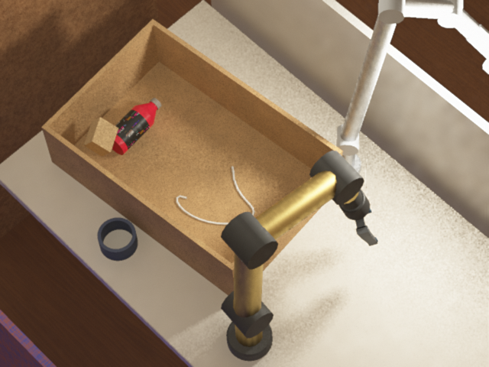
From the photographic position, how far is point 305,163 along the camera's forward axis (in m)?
3.830

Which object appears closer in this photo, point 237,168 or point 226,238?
point 226,238

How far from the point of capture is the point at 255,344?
11.712 ft

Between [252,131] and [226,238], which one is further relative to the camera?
[252,131]

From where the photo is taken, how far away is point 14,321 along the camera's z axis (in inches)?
176.77

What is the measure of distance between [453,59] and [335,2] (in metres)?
1.305

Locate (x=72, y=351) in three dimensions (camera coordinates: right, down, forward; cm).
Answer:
(-48.9, 47.8, 443.8)

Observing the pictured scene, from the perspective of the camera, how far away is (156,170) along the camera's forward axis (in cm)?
384.5

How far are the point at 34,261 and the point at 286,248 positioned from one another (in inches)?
43.91

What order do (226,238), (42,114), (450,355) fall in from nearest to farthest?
(226,238), (450,355), (42,114)

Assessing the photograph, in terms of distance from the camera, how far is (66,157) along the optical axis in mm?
3766

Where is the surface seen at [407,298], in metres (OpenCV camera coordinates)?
(0.383, 0.270, 3.656)

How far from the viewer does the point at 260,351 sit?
140.50 inches

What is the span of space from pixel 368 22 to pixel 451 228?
4.451 feet

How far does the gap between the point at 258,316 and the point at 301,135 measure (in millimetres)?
516

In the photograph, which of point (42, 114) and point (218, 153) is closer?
point (218, 153)

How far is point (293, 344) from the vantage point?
3611 mm

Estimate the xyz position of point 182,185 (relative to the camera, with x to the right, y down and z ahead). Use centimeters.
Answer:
(-15.1, 0.5, 382.1)

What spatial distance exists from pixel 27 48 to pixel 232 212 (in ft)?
2.426

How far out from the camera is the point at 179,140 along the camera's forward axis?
388.4 centimetres

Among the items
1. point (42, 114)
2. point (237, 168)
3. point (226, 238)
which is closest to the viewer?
point (226, 238)

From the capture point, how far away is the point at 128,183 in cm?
383.1

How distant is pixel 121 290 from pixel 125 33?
0.962 m
